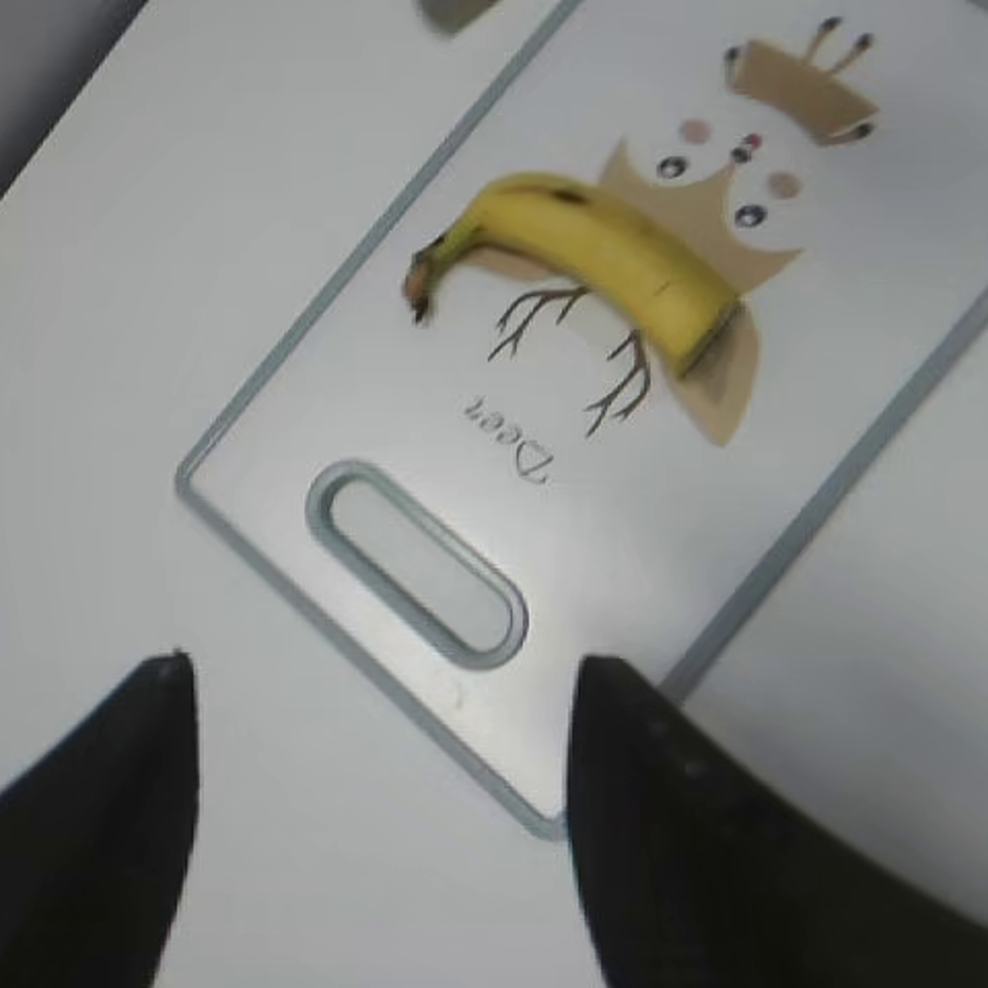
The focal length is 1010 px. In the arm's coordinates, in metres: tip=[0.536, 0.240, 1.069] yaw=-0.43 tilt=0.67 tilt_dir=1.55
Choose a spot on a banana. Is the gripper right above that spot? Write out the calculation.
Banana: pixel (558, 221)
Spot straight below the gripper: (600, 731)
Error right in the image ~ -0.002 m
Error up in the image ~ 0.196 m
Image right, in the arm's axes = (cos(yaw), sin(yaw)) = (cos(-0.43), sin(-0.43)) = (0.909, -0.417)
Image up, in the arm's axes = (-sin(yaw), cos(yaw)) = (0.417, 0.909)
Move = error right * image right + error up * image up = -0.002 * (0.909, -0.417) + 0.196 * (0.417, 0.909) = (0.080, 0.179) m
New position = tip + move = (0.536, 0.240) + (0.080, 0.179) = (0.616, 0.419) m
Length of the move = sqrt(0.080**2 + 0.179**2) = 0.196 m
Lined up (within 0.02 m)? 0.196 >= 0.02, so no
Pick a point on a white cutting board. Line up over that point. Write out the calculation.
White cutting board: pixel (628, 530)
Spot straight below the gripper: (600, 731)
Error right in the image ~ 0.016 m
Error up in the image ~ 0.078 m
Image right, in the arm's axes = (cos(yaw), sin(yaw)) = (cos(-0.43), sin(-0.43)) = (0.909, -0.417)
Image up, in the arm's axes = (-sin(yaw), cos(yaw)) = (0.417, 0.909)
Move = error right * image right + error up * image up = 0.016 * (0.909, -0.417) + 0.078 * (0.417, 0.909) = (0.047, 0.064) m
New position = tip + move = (0.536, 0.240) + (0.047, 0.064) = (0.583, 0.304) m
Length of the move = sqrt(0.047**2 + 0.064**2) = 0.079 m
Lined up to begin with (within 0.02 m)? 0.079 >= 0.02, so no
